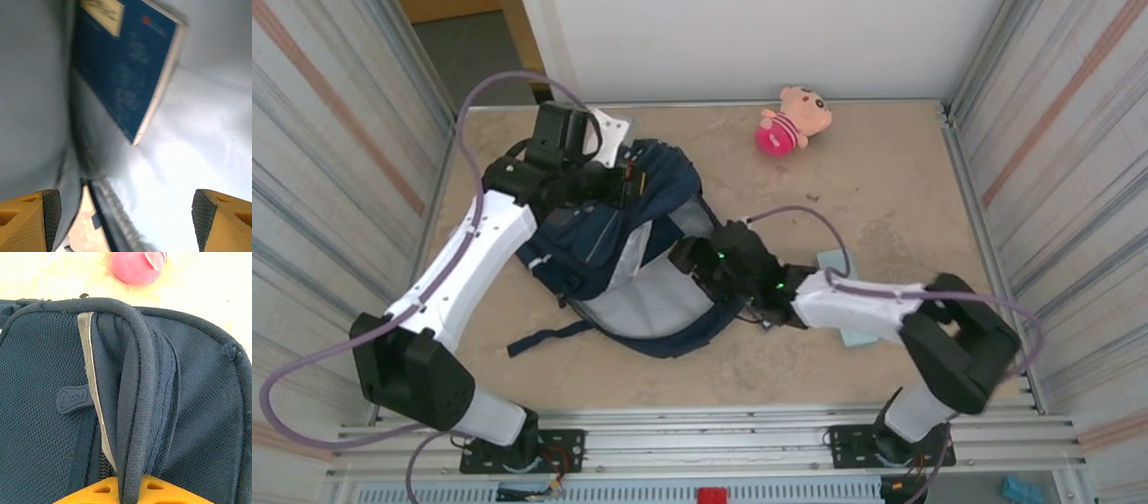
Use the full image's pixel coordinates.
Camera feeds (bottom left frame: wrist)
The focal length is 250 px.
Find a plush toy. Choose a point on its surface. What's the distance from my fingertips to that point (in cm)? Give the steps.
Where the fingertips would meet: pixel (130, 490), depth ≈ 9.3 cm
Plush toy: pixel (138, 259), depth ≈ 39.3 cm
Forward = object depth − fingertip depth = 39.3 − 9.3 = 30.0 cm
Right of the fingertips ≈ 1.9 cm
Down from the fingertips ≈ -25.4 cm
Straight-line distance = √(forward² + right² + down²) = √(30.0² + 1.9² + (-25.4)²) = 39.4 cm
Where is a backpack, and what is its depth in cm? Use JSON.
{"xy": [26, 436], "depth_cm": 12.3}
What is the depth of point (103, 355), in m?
0.101
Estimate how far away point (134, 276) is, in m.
0.414
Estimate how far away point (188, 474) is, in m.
0.101
